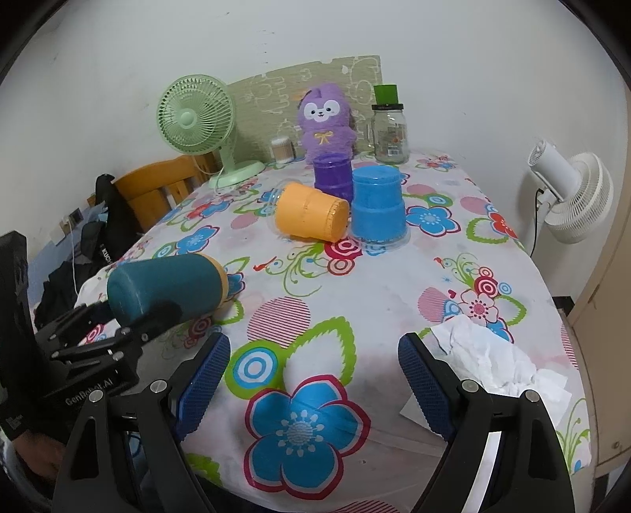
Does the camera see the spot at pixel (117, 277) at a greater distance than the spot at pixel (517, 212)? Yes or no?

no

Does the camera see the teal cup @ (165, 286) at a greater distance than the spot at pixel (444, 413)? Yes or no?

yes

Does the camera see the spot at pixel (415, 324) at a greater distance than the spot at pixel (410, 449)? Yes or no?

yes

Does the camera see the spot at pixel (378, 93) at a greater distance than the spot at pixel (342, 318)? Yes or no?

yes

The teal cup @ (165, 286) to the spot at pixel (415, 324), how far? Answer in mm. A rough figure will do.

199

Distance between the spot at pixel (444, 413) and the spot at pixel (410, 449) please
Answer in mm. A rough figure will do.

82

